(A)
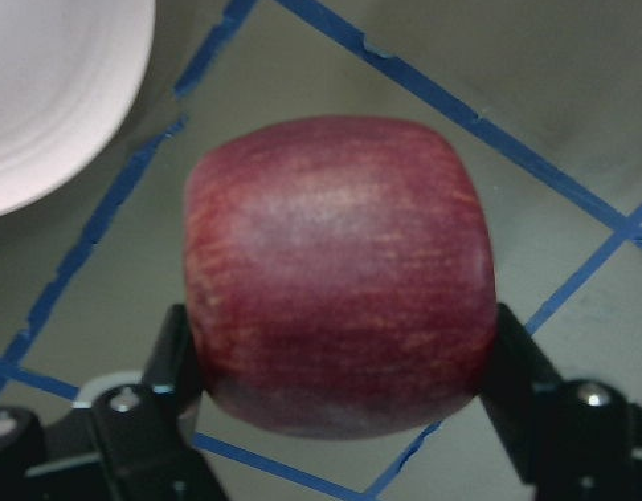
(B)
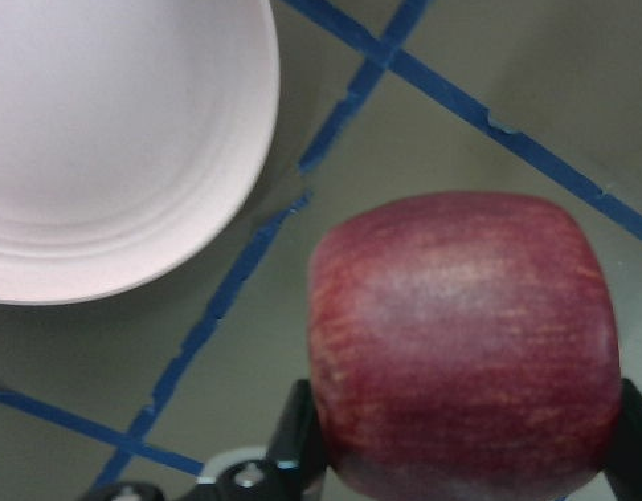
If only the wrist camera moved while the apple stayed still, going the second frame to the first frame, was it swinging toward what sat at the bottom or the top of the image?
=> the bottom
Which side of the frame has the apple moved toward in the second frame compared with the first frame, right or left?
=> right
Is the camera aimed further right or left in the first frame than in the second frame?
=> right
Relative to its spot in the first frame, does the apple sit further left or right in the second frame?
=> right
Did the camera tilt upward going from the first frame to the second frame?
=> yes
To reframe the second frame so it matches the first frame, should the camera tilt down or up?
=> down
